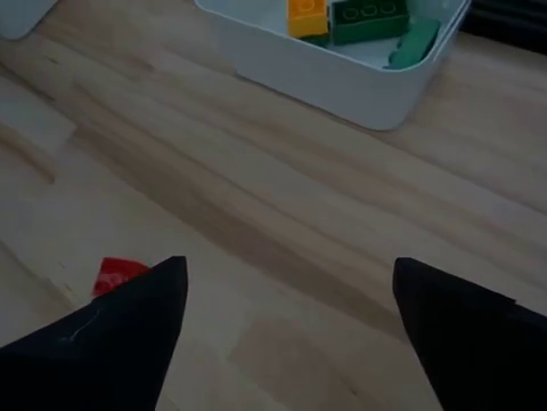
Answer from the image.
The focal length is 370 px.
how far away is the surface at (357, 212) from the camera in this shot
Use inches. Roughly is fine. approx. 11 in
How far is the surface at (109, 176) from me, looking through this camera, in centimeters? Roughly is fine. approx. 35 cm
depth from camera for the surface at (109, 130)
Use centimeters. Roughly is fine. approx. 37 cm
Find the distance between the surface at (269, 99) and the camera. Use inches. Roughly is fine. approx. 14 in
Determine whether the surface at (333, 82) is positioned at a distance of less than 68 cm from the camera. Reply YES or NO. YES
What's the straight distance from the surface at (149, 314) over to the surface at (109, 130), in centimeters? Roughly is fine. approx. 34 cm
